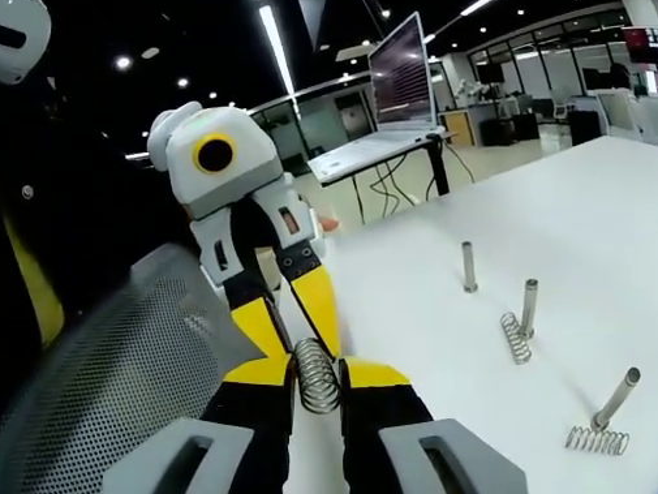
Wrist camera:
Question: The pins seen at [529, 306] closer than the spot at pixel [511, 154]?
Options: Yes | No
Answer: Yes

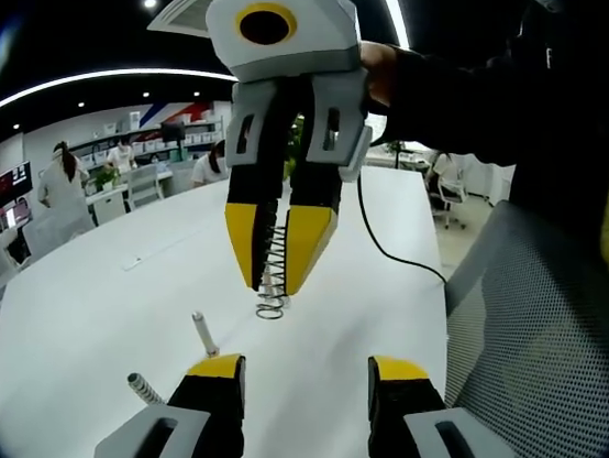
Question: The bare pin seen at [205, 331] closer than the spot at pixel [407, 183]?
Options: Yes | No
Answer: Yes

